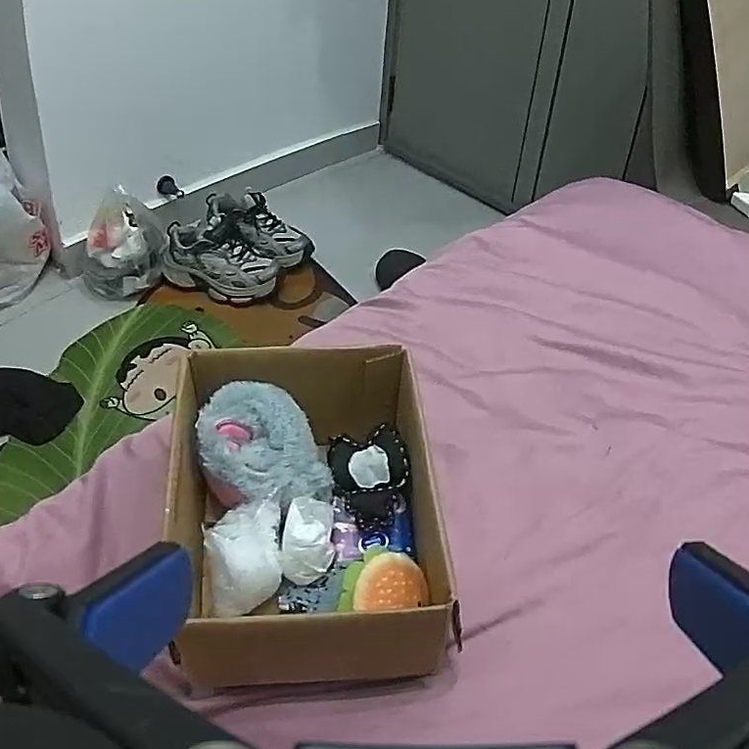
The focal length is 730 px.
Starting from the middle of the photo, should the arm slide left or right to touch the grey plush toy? Left.
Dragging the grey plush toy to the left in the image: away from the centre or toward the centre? Away from the centre.
